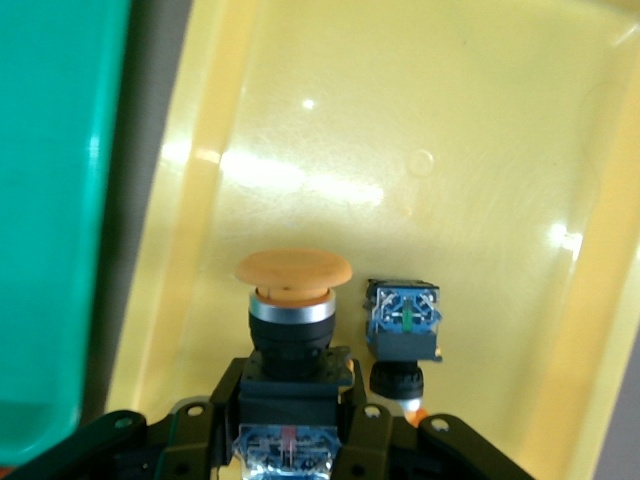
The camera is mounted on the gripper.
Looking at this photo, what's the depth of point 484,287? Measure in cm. about 22.9 centimeters
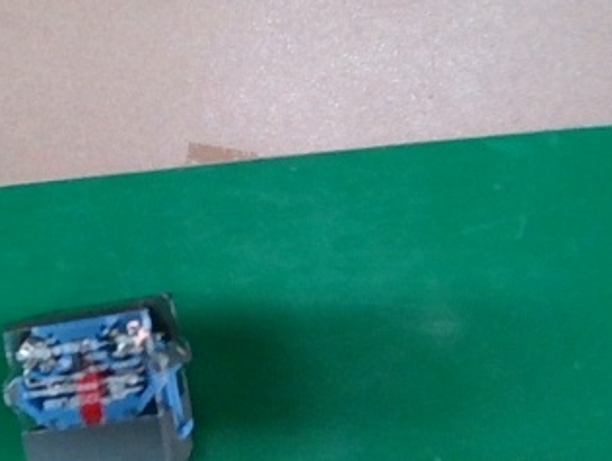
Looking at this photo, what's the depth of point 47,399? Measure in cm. about 15.3 centimeters
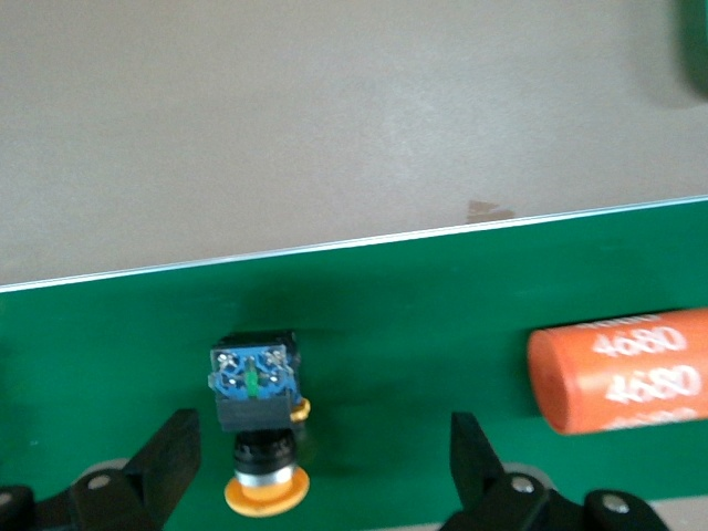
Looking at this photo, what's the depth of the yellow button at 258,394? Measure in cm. about 17.9 centimeters
